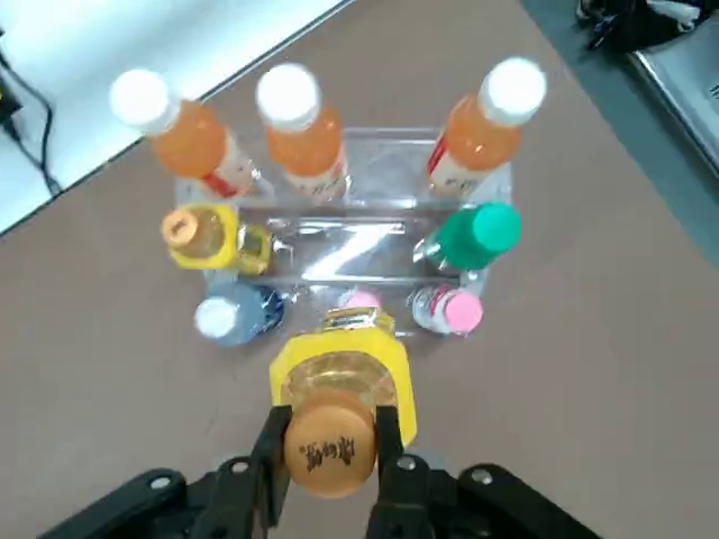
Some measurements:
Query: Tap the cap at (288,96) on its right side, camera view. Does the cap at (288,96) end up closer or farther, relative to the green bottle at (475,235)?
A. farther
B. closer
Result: A
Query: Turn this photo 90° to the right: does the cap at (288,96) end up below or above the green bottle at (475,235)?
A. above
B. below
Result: A
